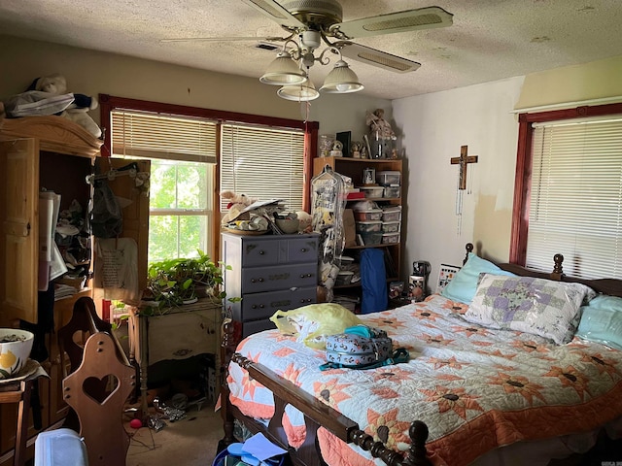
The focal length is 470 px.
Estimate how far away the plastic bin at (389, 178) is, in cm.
450.4
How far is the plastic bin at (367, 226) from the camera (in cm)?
435.5
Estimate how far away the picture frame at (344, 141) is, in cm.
435.9
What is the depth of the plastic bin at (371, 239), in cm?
437.7
